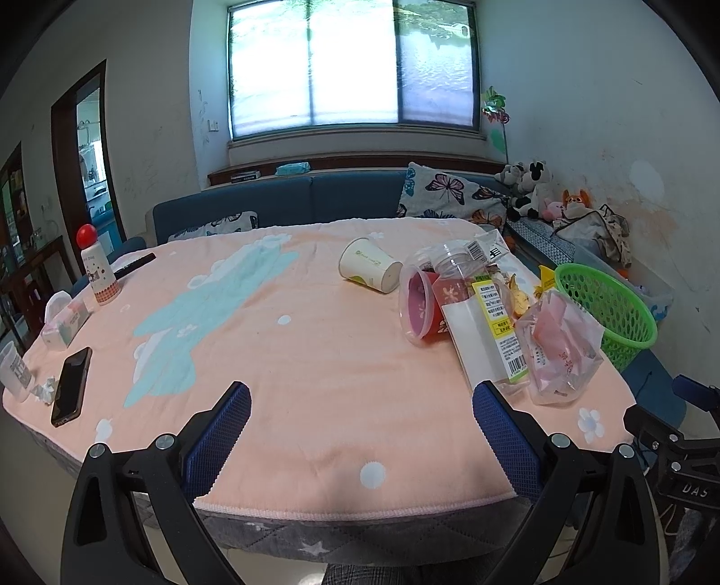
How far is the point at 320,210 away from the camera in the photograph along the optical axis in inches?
55.30

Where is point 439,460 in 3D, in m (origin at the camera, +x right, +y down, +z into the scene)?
(0.069, 0.133, 0.205)

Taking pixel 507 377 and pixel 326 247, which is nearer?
pixel 507 377

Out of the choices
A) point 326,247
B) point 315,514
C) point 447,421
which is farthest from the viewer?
point 326,247

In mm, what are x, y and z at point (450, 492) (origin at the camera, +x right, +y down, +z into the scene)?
(74, 152, 179)

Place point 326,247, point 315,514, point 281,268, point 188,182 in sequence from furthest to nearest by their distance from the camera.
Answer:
point 188,182
point 326,247
point 281,268
point 315,514

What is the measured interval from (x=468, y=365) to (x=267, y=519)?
239 millimetres

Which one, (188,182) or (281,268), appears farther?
(188,182)

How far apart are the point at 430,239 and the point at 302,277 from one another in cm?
31.7

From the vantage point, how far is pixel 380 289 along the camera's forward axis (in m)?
0.411

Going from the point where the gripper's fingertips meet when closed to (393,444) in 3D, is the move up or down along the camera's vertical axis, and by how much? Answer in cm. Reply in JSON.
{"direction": "down", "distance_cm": 8.8}

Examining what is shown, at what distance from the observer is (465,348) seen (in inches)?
10.61

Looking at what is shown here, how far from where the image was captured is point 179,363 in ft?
0.998

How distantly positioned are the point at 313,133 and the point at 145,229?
142.1 centimetres

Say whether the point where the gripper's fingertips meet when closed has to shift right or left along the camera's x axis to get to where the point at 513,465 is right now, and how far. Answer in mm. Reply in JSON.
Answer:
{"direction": "right", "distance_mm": 50}

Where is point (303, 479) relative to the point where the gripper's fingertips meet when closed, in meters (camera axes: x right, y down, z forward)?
(-0.047, 0.110, 0.064)

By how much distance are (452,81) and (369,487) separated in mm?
2539

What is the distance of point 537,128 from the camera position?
3.708ft

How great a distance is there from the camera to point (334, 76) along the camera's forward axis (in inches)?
62.65

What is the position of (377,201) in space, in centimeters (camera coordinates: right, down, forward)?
(9.4, -54.6, 138.1)

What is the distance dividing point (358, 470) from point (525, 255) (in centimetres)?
142.1

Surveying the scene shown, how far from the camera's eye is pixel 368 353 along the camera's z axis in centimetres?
31.8

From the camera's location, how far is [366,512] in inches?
6.75

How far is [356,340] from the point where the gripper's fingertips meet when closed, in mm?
209

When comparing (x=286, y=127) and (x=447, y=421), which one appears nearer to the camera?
(x=447, y=421)

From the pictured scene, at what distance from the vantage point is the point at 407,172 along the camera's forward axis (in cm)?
133.6

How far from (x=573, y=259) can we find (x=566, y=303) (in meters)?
0.952
